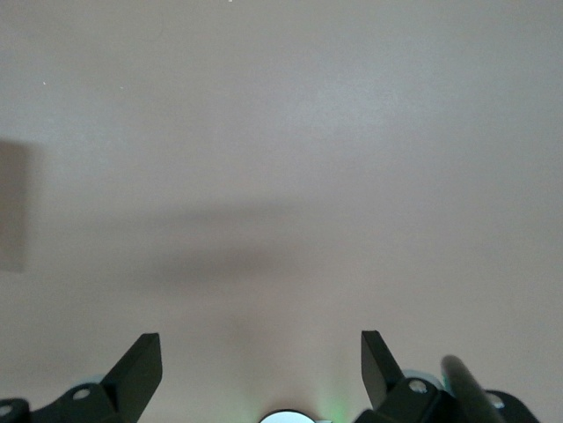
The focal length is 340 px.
(1) From this vantage point, how far off is pixel column 324, row 66 (millimetres)?
Solution: About 584 millimeters
(2) Distance from pixel column 30, row 252 to pixel column 167, row 279 (millimetres)?
Solution: About 280 millimeters
(3) What's the camera depth reading for pixel column 143, row 99 (millimetres)?
Solution: About 606 millimeters
(4) Based on this photo, what's the distance between pixel column 390, row 71 and pixel column 143, row 99 (millimetres)?
Solution: About 435 millimeters
(5) Does pixel column 390, row 71 lie beyond 310 millimeters of the camera?
Solution: Yes
